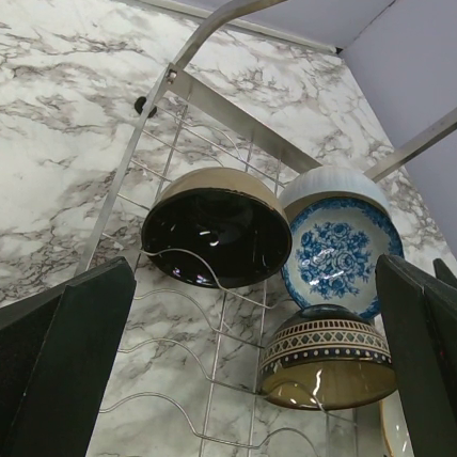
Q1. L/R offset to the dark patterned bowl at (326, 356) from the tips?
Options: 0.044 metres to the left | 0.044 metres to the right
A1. 0.044 metres to the right

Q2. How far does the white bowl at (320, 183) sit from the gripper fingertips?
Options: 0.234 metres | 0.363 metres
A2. 0.234 metres

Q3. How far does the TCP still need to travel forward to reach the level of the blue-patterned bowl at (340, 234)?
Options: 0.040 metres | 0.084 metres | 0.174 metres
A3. 0.174 metres

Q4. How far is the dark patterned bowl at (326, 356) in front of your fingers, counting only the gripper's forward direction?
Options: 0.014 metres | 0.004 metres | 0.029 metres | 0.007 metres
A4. 0.029 metres

